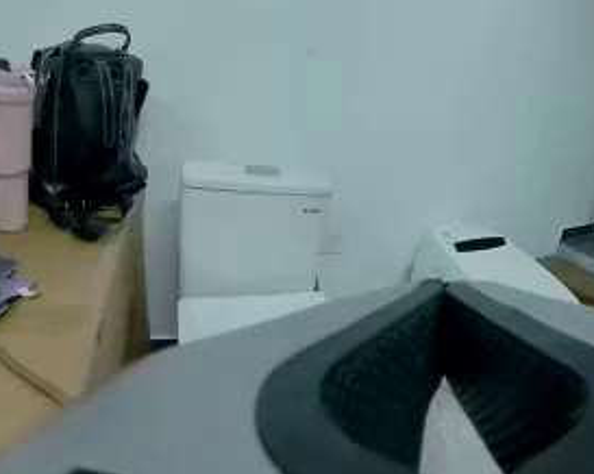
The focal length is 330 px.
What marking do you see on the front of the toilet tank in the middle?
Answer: There is small dark lettering near its upper right corner.
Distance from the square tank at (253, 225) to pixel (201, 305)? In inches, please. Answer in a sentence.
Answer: It's about 8.6 in.
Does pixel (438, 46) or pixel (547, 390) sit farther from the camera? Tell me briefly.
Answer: Pixel (438, 46), by depth.
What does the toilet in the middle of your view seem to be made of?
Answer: Glazed ceramic
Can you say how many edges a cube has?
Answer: Twelve edges
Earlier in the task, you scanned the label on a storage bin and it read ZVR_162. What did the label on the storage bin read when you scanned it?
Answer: The storage bin's label read ZVR_162.
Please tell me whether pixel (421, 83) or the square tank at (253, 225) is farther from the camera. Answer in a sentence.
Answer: Pixel (421, 83) is the farther one.
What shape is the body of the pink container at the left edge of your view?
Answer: Cylindrical
